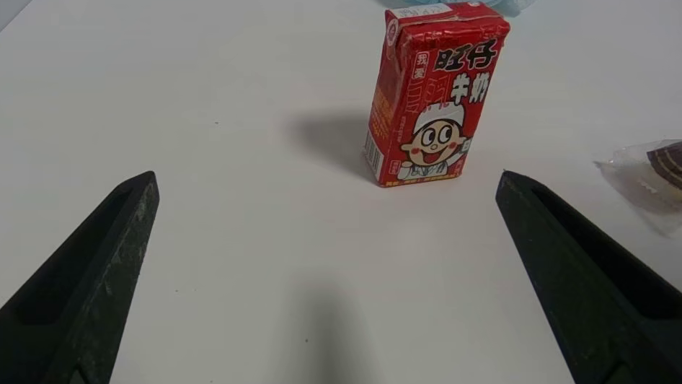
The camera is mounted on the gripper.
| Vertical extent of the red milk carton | 0.088 metres. |
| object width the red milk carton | 0.050 metres. |
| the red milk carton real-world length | 0.087 metres. |
